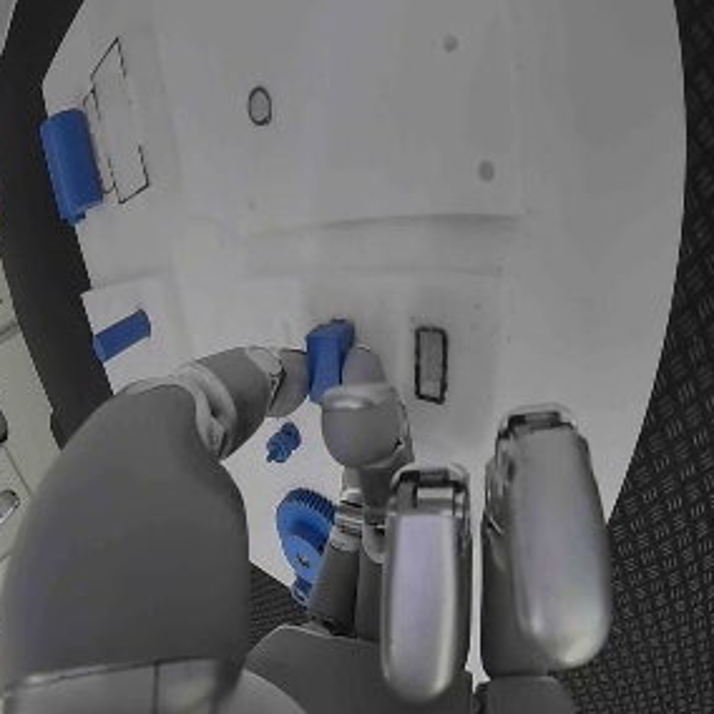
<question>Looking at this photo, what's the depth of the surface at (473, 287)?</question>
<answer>The depth is 0.105 metres.</answer>
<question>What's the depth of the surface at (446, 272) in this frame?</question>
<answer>The camera is 0.111 metres from the surface at (446, 272).</answer>
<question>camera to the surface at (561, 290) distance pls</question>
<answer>Maybe 0.097 metres.</answer>
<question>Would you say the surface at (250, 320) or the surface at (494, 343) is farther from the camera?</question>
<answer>It would be the surface at (250, 320).</answer>
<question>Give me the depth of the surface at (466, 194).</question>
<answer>0.097 metres from the camera.</answer>
